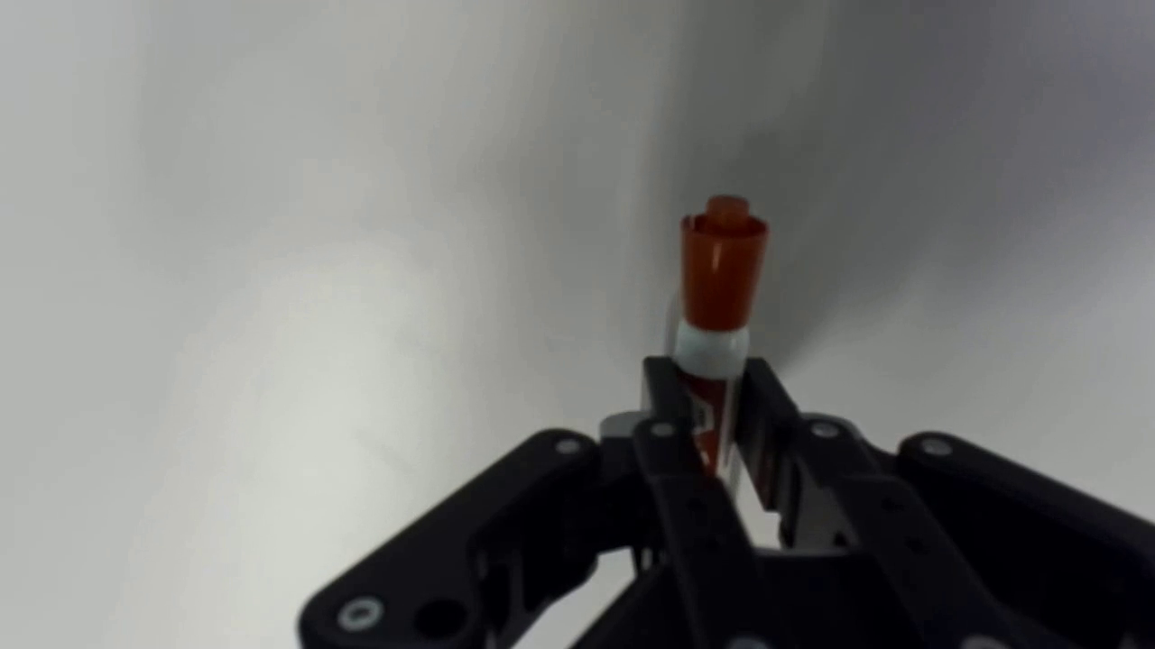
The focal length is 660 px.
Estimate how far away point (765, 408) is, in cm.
13.9
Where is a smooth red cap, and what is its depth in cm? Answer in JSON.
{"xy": [724, 233], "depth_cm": 14.5}
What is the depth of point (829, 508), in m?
0.100
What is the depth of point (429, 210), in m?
0.174
